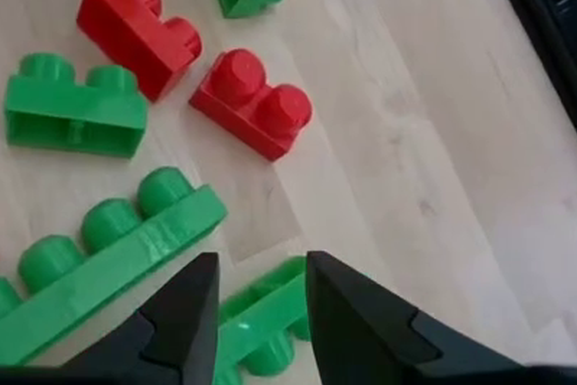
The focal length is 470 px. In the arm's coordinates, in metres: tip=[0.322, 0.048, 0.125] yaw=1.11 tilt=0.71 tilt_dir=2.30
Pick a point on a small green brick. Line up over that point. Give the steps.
Small green brick: at (258, 323)
Where the gripper would land: (157, 303)
Error right in the picture ≈ 0.043 m
Error up in the picture ≈ -0.011 m
Picture right, in the arm's axes = (cos(yaw), sin(yaw)) = (cos(1.11), sin(1.11)) = (0.445, 0.896)
Picture up, in the arm's axes = (-sin(yaw), cos(yaw)) = (-0.896, 0.445)
Move = error right · picture right + error up · picture up = 0.043 · (0.445, 0.896) + (-0.011) · (-0.896, 0.445) = (0.029, 0.034) m
Target = tip + move = (0.322, 0.048) + (0.029, 0.034) = (0.351, 0.082) m
Length of the move = √(0.029² + 0.034²) = 0.045 m
Lined up to begin with (within 0.02 m)? 0.045 ≥ 0.02, so no
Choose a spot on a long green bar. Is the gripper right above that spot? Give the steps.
Long green bar: at (93, 273)
Where the gripper would land: (157, 303)
Error right in the picture ≈ -0.034 m
Error up in the picture ≈ 0.010 m
Picture right, in the arm's axes = (cos(yaw), sin(yaw)) = (cos(1.11), sin(1.11)) = (0.445, 0.896)
Picture up, in the arm's axes = (-sin(yaw), cos(yaw)) = (-0.896, 0.445)
Move = error right · picture right + error up · picture up = -0.034 · (0.445, 0.896) + 0.010 · (-0.896, 0.445) = (-0.024, -0.026) m
Target = tip + move = (0.322, 0.048) + (-0.024, -0.026) = (0.298, 0.022) m
Length of the move = √((-0.024)² + (-0.026)²) = 0.035 m
Lined up (within 0.02 m)? 0.035 ≥ 0.02, so no
